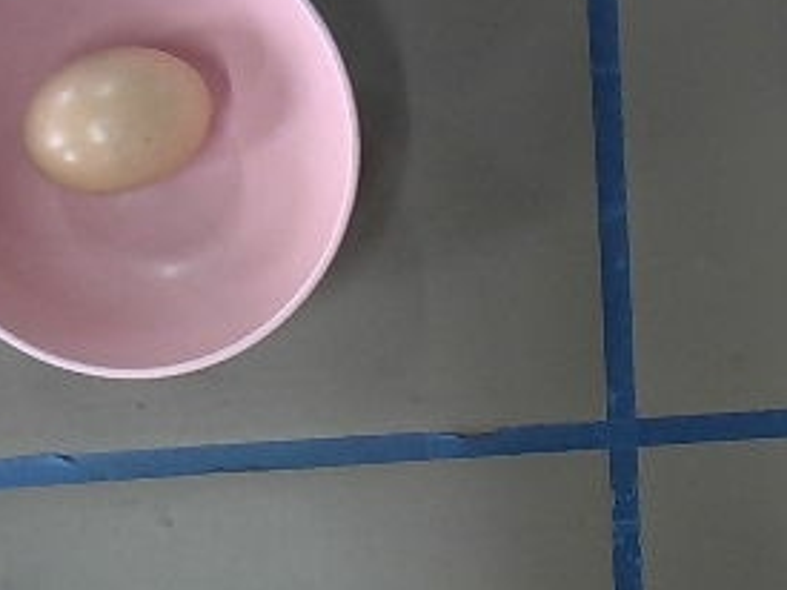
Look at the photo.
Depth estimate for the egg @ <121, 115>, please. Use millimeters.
Approximately 406 mm.
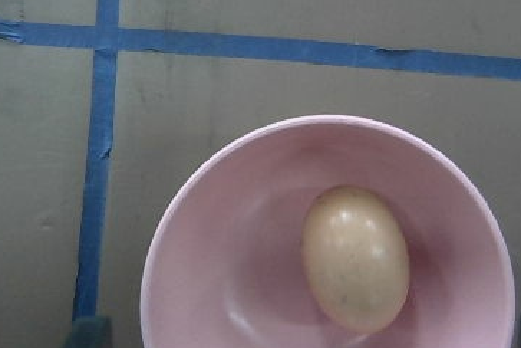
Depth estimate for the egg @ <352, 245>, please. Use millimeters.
Approximately 261 mm.
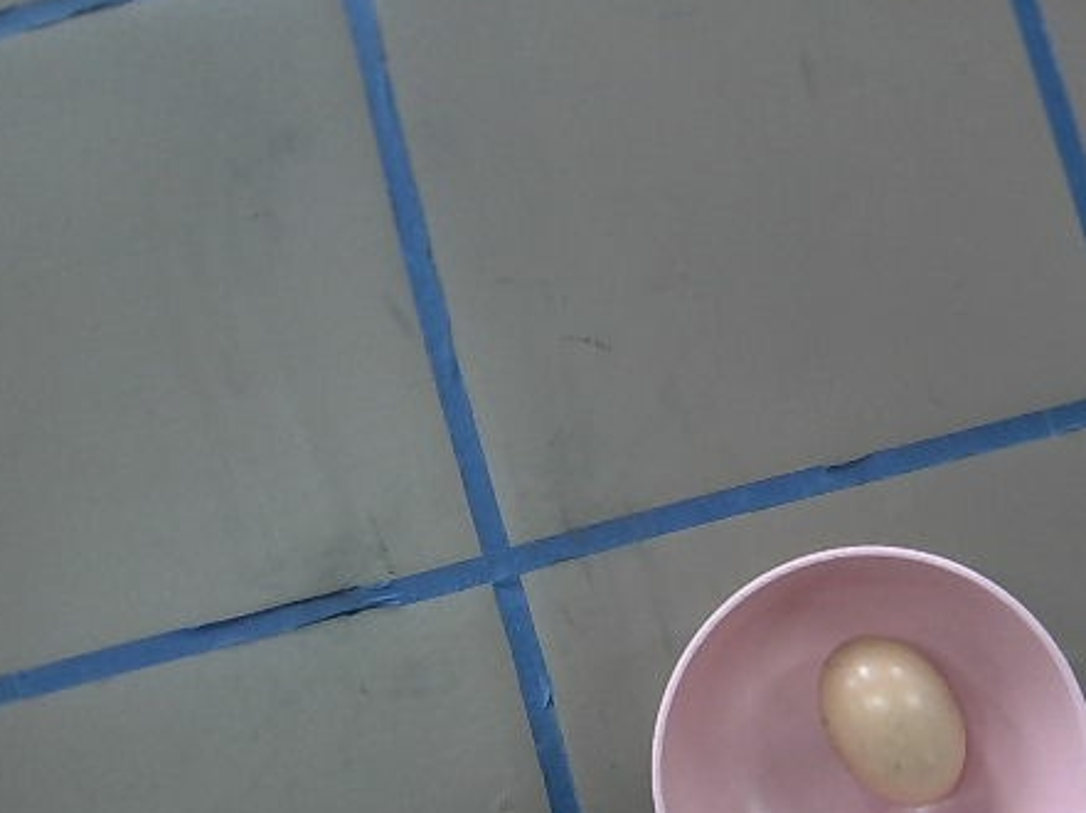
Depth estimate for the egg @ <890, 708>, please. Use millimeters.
Approximately 370 mm.
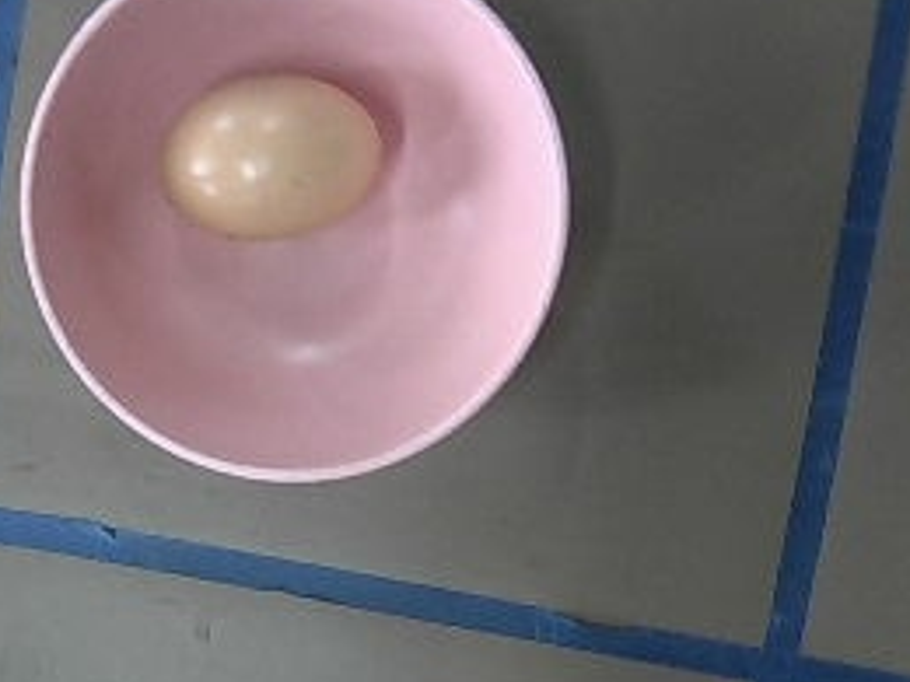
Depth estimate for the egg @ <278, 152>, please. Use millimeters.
Approximately 416 mm.
